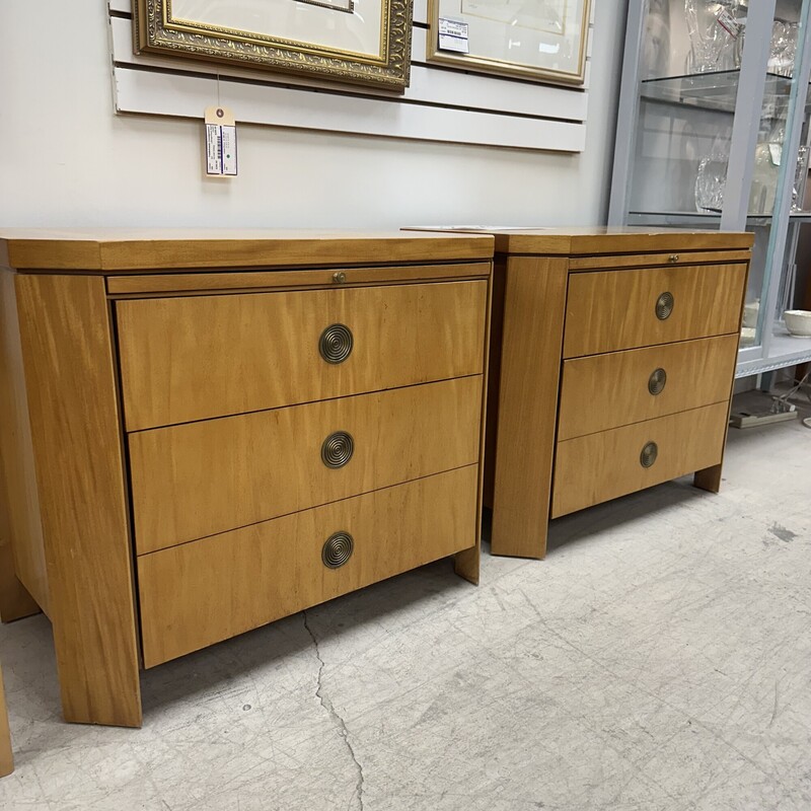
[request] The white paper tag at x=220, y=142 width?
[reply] Approximately 0.2 ft.
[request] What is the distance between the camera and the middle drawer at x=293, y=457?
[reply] Roughly 5.5 ft.
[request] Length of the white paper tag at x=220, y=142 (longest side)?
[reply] It's 0.4 ft long.
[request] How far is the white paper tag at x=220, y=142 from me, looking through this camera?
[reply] Somewhere near 6.6 ft.
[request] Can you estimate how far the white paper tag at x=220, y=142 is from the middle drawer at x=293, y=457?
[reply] I'd say 2.2 ft.
